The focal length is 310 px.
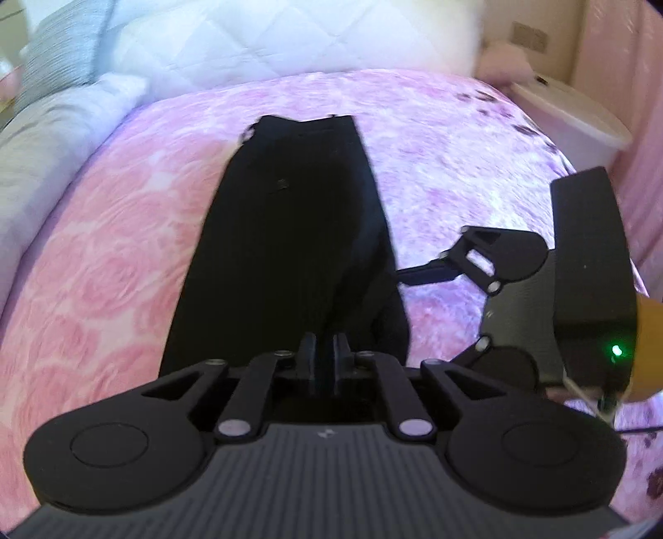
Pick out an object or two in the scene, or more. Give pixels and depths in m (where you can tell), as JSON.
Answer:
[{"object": "long black fabric garment", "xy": [289, 231]}, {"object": "pink rose-patterned bed cover", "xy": [103, 270], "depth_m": 0.293}, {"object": "white quilted pillow", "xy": [265, 42], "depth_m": 0.571}]

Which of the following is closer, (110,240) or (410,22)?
(110,240)

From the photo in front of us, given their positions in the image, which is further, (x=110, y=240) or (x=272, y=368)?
(x=110, y=240)

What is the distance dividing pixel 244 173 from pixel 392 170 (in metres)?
0.179

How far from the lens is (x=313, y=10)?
53.0 centimetres

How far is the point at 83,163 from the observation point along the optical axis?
1.445 feet

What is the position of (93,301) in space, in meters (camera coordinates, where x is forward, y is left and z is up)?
(0.268, 0.262, -0.036)

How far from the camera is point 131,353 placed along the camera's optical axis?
0.234m

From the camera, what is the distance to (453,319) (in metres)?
0.241

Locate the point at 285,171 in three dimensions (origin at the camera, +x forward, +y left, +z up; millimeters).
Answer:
(308, 45, 101)

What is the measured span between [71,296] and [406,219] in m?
0.400

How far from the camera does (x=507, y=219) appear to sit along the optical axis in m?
0.303

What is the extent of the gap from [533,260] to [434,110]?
42.1 centimetres

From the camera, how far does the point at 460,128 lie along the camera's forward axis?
420 mm

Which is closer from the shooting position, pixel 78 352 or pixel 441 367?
pixel 441 367

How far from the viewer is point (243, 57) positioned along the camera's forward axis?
0.590 meters

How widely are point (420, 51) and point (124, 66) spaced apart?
769 mm

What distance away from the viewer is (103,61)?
51.7 centimetres
